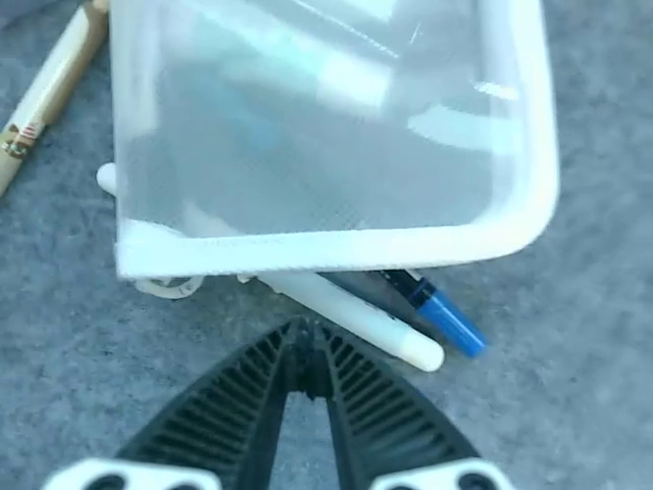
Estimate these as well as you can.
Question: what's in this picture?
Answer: A see-through pouch with white edging lies on top of some pens, with a black ribbed gripper at the bottom of the frame.

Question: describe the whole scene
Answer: A translucent mesh-like pouch with a white border sits on a mottled gray surface, partly covering a white pen and a dark pen with a blue end. Another pen-like item, beige with a small printed picture, is at the upper left. Two black ribbed gripper fingers come in from the bottom.

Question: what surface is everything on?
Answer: A mottled gray surface

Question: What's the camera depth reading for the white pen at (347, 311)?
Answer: approx. 6.4 inches

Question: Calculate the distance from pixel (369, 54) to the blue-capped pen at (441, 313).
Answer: approx. 3.7 inches

